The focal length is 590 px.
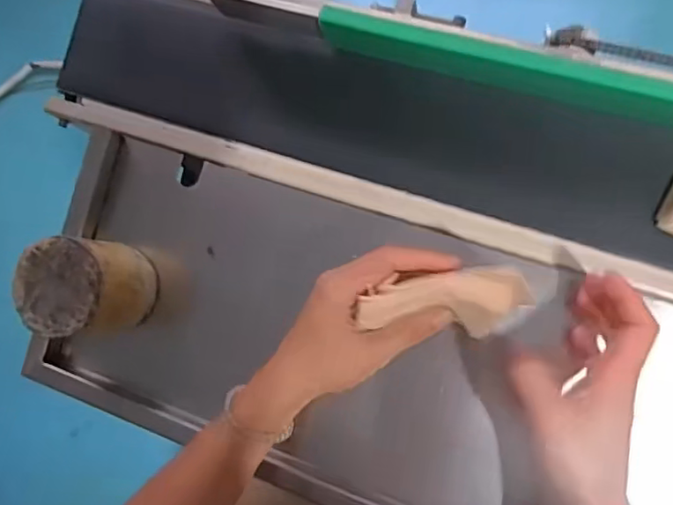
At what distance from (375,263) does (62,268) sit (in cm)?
25.1

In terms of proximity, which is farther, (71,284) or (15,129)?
(15,129)

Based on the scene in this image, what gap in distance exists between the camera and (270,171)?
1.782 feet

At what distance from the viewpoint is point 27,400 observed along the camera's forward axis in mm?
1552

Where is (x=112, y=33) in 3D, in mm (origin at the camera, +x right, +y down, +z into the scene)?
(-209, -201, 540)

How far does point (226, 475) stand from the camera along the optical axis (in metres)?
0.388

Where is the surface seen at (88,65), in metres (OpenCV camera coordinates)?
(-0.239, -0.178, 0.556)

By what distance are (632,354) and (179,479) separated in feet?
1.000

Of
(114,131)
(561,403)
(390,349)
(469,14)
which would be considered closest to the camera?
(561,403)

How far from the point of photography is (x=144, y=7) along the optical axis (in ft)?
1.751

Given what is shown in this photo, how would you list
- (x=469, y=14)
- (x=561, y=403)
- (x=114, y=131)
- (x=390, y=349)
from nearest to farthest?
(x=561, y=403)
(x=390, y=349)
(x=114, y=131)
(x=469, y=14)

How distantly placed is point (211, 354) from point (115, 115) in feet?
0.828

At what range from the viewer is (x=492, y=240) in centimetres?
49.6

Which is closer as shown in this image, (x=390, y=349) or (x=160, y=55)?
(x=390, y=349)

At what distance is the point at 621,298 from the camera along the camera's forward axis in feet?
1.365

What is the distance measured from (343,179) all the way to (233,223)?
0.112 m

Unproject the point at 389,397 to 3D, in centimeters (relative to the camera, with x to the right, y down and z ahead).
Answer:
(9.7, 27.6, 111.4)

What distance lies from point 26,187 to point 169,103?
138.3 cm

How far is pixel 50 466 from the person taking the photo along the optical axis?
5.081ft

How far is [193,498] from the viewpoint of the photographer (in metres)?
0.378

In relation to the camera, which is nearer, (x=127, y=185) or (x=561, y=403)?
(x=561, y=403)

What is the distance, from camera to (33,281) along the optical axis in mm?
450

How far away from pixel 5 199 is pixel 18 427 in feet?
2.159
